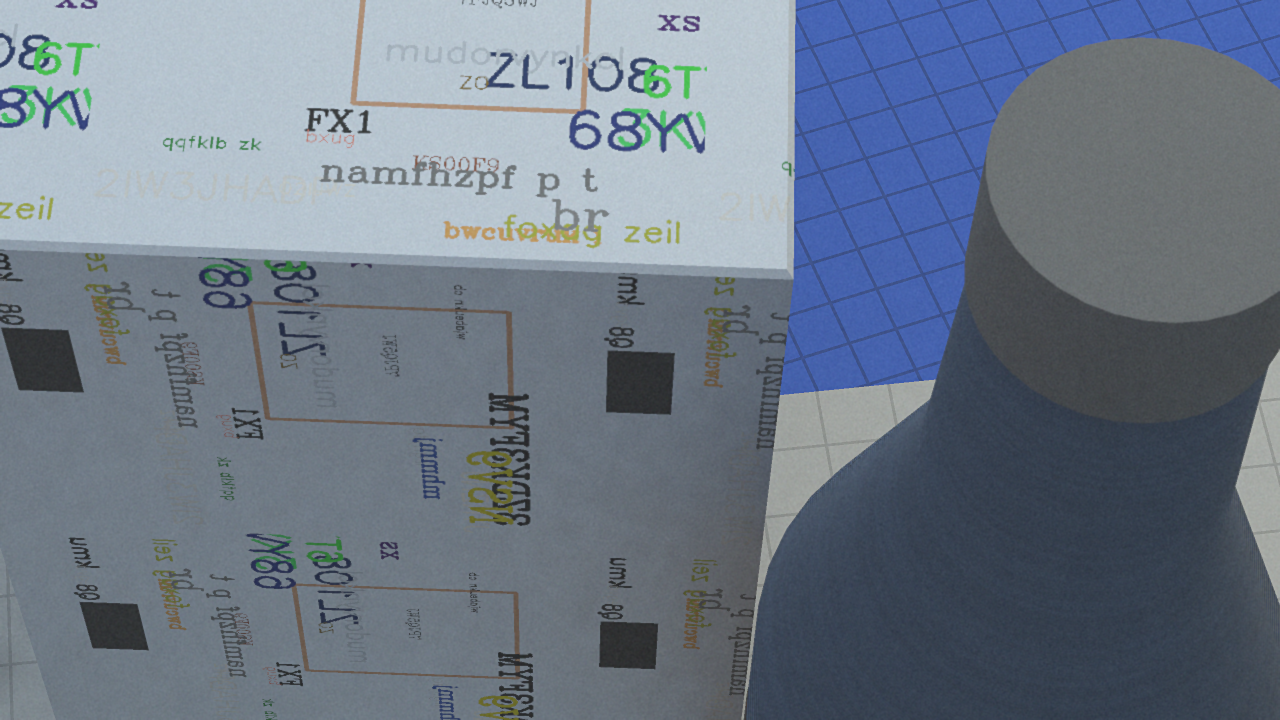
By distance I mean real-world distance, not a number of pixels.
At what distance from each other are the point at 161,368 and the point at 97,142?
1.14 inches

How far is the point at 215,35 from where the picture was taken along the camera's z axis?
0.356m

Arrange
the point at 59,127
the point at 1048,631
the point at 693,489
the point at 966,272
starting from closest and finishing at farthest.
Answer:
the point at 966,272
the point at 1048,631
the point at 59,127
the point at 693,489

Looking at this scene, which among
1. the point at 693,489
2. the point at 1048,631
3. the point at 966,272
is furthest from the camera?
the point at 693,489

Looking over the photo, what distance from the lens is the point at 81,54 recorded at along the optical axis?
13.93 inches

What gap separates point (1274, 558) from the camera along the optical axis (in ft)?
1.696

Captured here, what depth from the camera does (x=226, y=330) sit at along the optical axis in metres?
0.354

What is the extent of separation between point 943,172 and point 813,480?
67 mm

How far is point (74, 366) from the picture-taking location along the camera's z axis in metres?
0.362

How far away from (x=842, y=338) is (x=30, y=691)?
0.147 m

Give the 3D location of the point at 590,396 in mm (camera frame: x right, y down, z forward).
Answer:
(-6, 4, 364)

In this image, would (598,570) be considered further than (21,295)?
Yes

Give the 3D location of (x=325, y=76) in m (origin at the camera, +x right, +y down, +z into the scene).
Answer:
(-0.035, -0.032, 0.353)

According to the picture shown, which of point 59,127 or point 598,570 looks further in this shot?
point 598,570

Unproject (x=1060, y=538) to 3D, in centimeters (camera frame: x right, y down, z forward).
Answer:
(4.0, 1.7, 30.1)

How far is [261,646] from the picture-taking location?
1.387 ft

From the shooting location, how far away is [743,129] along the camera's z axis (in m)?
0.350

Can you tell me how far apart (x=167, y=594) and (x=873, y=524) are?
0.392 ft

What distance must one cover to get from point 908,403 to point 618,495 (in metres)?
0.155

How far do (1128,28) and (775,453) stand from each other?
4.39 inches

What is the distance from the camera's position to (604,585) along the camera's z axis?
1.327 feet

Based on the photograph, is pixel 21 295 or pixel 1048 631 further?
pixel 21 295

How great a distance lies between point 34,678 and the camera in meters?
0.501
